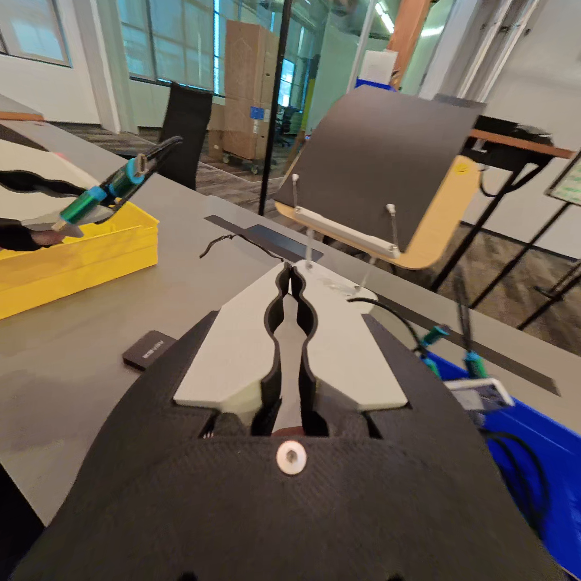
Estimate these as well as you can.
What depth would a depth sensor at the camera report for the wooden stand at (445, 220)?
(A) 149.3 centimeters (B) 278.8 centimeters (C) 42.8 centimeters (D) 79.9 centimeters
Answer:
C
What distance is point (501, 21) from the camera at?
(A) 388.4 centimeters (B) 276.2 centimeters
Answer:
B
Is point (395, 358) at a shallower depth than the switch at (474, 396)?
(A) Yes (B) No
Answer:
A
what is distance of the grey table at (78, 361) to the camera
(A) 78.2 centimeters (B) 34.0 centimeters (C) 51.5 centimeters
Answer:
B
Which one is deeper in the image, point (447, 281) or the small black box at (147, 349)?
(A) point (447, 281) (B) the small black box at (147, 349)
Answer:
A
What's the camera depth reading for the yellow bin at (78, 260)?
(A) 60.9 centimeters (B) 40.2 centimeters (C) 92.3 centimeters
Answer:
B
